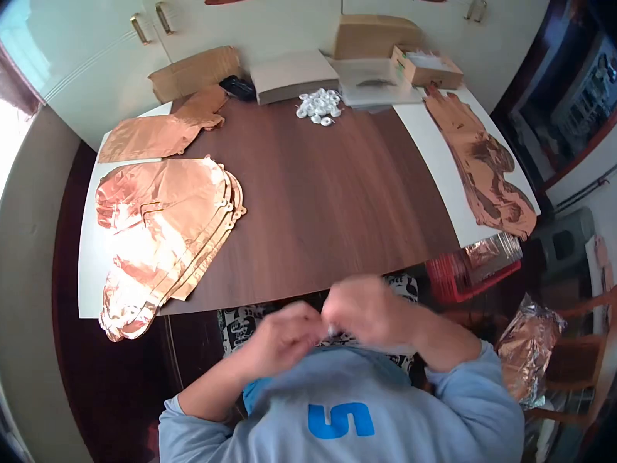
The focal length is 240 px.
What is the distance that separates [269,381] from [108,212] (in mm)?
519

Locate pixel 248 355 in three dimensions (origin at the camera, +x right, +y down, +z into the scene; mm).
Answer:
(-68, 146, 245)

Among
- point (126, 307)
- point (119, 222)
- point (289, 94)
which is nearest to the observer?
point (126, 307)

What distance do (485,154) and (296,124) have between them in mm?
462

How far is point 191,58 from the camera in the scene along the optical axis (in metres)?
0.424

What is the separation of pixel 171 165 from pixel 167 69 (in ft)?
0.960

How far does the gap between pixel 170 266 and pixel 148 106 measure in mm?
606

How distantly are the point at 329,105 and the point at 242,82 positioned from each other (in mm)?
238

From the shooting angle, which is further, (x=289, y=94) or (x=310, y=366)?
(x=289, y=94)

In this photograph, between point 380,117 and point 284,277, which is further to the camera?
point 380,117

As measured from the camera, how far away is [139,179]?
1.429 ft

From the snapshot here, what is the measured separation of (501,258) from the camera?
2.141ft

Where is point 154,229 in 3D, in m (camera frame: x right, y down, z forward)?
(-0.296, -0.002, 0.388)

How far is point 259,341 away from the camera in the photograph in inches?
9.72

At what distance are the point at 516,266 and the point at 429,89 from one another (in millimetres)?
703

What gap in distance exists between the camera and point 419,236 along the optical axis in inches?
15.10

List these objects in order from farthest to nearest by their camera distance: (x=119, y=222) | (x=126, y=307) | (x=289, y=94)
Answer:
1. (x=289, y=94)
2. (x=119, y=222)
3. (x=126, y=307)

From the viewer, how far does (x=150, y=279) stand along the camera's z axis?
355mm

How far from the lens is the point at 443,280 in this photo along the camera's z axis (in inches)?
26.85

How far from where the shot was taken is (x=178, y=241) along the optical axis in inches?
15.03

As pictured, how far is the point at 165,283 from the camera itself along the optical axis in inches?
13.90

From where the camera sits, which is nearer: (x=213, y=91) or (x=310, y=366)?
(x=310, y=366)

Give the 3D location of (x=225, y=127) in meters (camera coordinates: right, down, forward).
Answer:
(-0.186, -0.236, 0.475)
